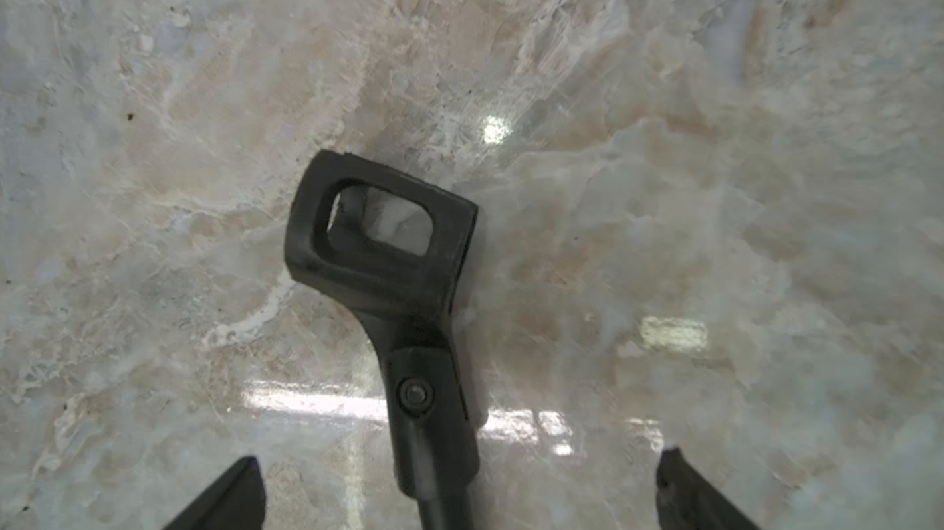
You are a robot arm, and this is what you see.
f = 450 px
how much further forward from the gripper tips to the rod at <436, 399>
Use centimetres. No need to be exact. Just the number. 3
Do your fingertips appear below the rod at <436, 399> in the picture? yes
